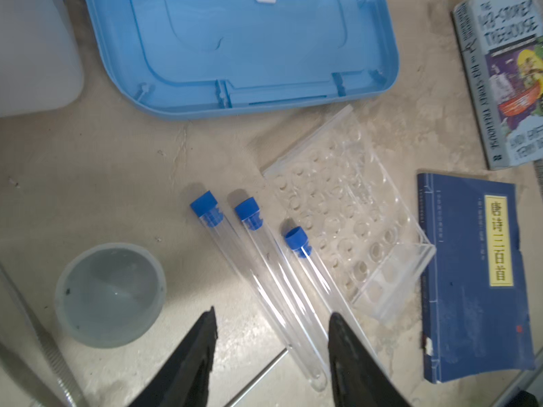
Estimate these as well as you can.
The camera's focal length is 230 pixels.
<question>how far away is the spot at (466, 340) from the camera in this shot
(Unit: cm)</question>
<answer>22.7 cm</answer>
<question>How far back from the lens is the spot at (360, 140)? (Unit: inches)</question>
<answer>8.4 in</answer>
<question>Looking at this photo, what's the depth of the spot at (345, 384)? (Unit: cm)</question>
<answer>7.9 cm</answer>
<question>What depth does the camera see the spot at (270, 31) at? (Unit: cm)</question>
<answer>18.2 cm</answer>
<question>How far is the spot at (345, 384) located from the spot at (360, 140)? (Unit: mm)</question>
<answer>184 mm</answer>
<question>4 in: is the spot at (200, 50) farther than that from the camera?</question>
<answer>Yes</answer>
